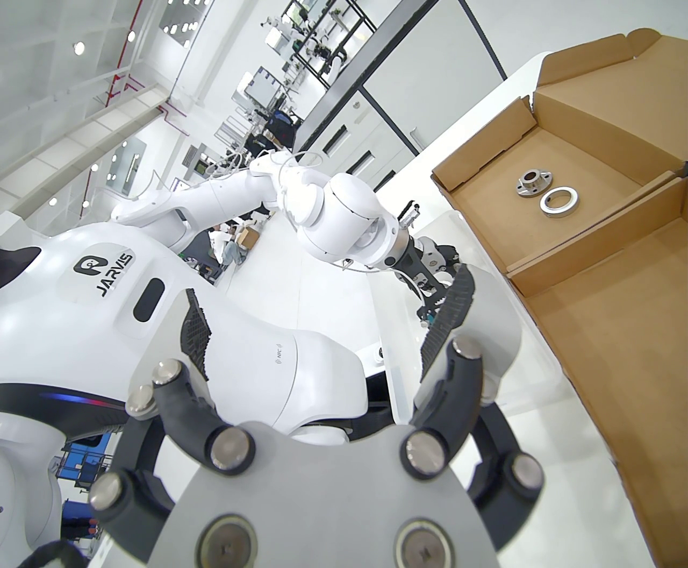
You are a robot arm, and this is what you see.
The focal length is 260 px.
1. Would you say the flanged hub at column 532, row 182 or the surface at column 45, row 180 is farther from the camera? Answer in JSON.
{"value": "surface at column 45, row 180"}
2. How much distance separates the camera from the surface at column 414, row 227? Measure in centimetres. Answer in JSON.
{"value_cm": 63.5}
3. What's the front-to-back distance from the surface at column 414, row 321 to the surface at column 104, row 119, relative to the camera? Measure in centimetres. Answer in JSON.
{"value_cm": 392.4}
4. How much extra distance from the camera does the surface at column 387, row 281 have compared with the surface at column 295, row 371? Measure in centimetres. Answer in JSON.
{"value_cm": 8.5}
5. Could you tell me how far apart the flanged hub at column 532, row 182 and the surface at column 104, row 119 really are? Measure in centimetres. Answer in JSON.
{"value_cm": 649.8}
6. What distance is there between the surface at column 295, row 371 and the surface at column 414, row 227? Measure in centimetres. Answer in JSON.
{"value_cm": 43.3}
7. Between the surface at column 414, row 321 and the surface at column 45, row 180, how far is it? Measure in centimetres. Answer in JSON.
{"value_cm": 564.5}
8. What's the distance to the surface at column 268, row 372 from the camera position? Measure in centimetres. Answer in JSON.
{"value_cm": 44.4}
